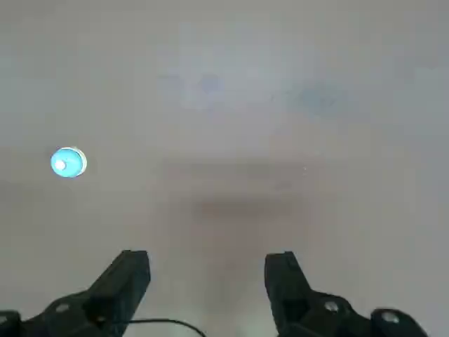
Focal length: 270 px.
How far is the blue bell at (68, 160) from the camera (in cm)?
54.0
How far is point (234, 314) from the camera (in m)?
0.653
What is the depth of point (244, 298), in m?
0.643
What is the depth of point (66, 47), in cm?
52.3
